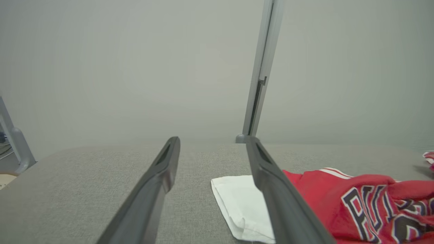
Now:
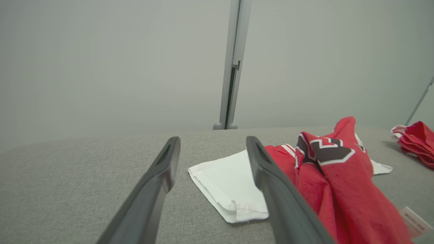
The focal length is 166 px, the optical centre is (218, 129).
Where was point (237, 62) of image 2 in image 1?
[263, 77]
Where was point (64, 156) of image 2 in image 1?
[110, 161]
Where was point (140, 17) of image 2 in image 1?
[177, 36]
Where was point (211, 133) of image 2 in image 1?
[238, 147]
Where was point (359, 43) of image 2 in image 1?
[390, 61]
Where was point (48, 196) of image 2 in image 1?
[101, 197]
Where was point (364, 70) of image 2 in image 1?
[395, 89]
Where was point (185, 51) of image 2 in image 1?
[215, 66]
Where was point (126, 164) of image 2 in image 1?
hidden
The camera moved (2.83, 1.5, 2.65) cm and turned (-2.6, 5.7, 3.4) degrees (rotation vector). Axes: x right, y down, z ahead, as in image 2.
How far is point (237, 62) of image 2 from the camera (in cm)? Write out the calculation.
Match in image 1: (263, 77)
Lens distortion: small
Corrected for the turn = (263, 77) rotated by (2.6, -5.7, -3.4) degrees = (243, 68)
Parallax in x = 243 − 237 = 6 px, too small to triangulate
Depth ≈ 63.7 cm
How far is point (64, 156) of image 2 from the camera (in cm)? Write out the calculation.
Match in image 1: (110, 161)
Lens distortion: too large to triangulate
Depth ≈ 28.5 cm
